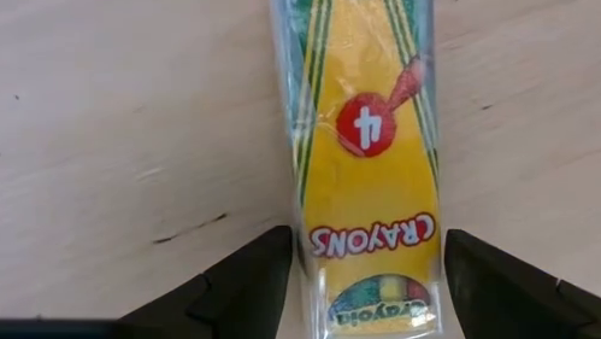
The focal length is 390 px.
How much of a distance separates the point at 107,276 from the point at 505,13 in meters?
0.120

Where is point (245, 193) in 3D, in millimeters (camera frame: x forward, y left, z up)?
(99, 14, -6)

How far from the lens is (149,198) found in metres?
0.098

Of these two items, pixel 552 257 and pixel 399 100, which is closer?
pixel 399 100

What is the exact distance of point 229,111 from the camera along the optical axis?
0.095 metres

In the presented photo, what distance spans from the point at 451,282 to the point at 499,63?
5.7cm

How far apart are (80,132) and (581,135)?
12.8cm

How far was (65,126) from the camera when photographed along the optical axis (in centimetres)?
9.4

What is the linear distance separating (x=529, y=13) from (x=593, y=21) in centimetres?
1.8

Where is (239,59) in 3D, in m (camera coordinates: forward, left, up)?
(0.093, 0.014, 0.026)

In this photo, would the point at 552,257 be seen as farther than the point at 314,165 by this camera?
Yes

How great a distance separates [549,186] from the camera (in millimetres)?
104

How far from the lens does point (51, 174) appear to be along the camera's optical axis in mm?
96

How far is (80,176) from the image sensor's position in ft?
0.316

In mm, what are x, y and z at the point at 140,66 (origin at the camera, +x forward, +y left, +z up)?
(92, 36, 23)

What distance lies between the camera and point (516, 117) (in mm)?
99

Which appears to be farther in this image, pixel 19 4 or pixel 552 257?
pixel 552 257

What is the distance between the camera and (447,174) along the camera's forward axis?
0.332 ft

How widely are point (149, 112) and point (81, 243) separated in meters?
0.037

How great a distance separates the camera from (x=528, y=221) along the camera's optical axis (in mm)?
106
